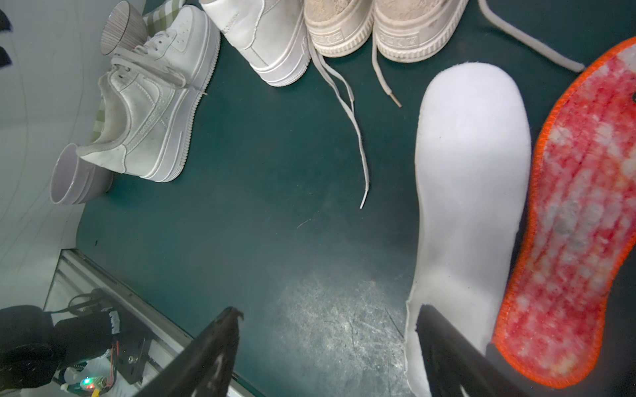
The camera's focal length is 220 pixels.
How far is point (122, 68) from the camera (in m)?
0.309
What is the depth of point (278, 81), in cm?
29.5
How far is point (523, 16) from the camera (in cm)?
20.1
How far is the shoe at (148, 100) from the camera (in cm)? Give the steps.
Actual size ≈ 23.8 cm
Edge pixels: (125, 173), (173, 21)
Size in pixels = √((173 − 125)² + (173 − 21)²) = 159 px
Distance from the camera = focal length × actual size ÷ size in pixels = 220 × 23.8 ÷ 159 = 32.9 cm
